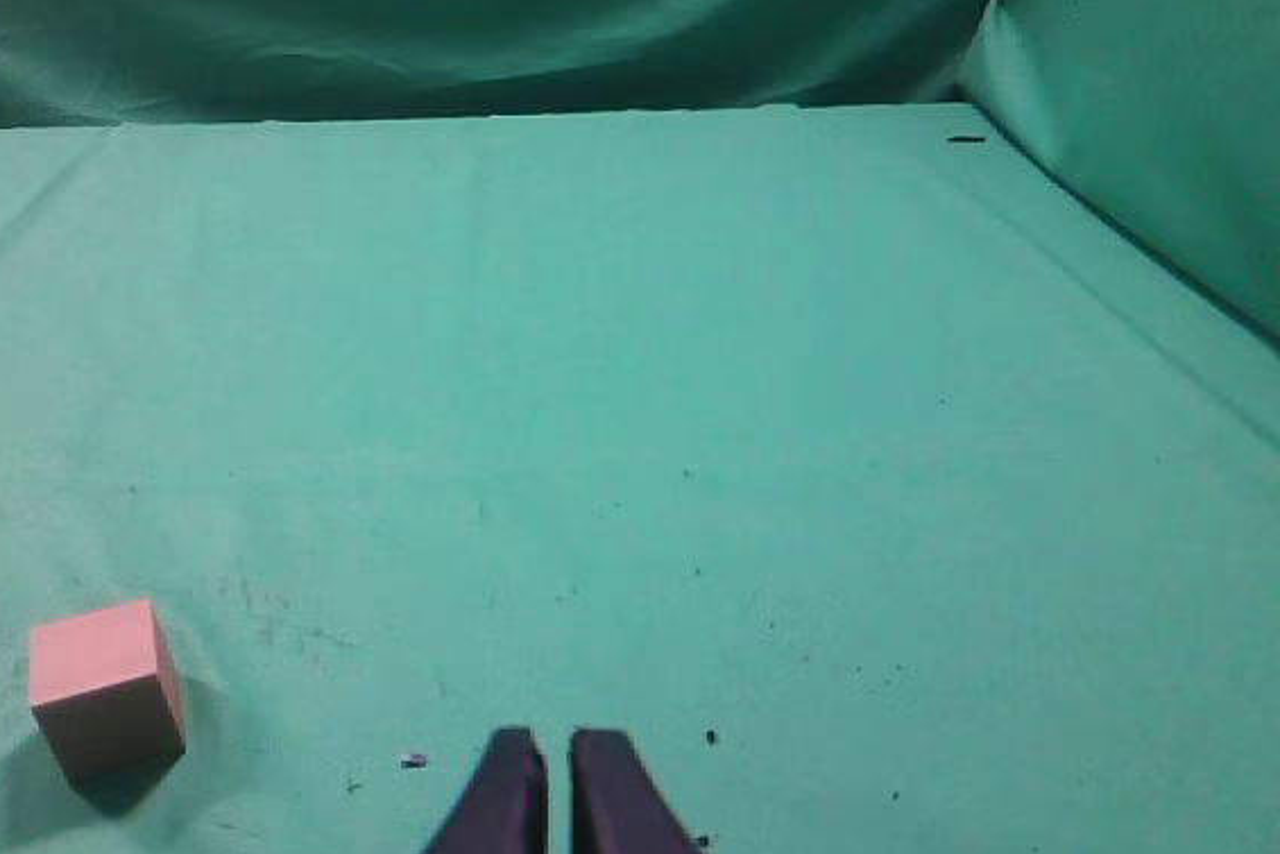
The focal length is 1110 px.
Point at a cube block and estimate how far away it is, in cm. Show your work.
Pixel: (105, 673)
Opposite edges: (83, 614), (125, 765)
Size in the image = √((125 - 83)² + (765 - 614)²) = 157 px
Physical size ≈ 4.0 cm
Distance = focal length · physical size / size in the image = 1110 · 4.0 / 157 = 28.3 cm
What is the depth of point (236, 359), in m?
0.448
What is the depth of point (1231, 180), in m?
0.448
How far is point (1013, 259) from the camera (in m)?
0.481
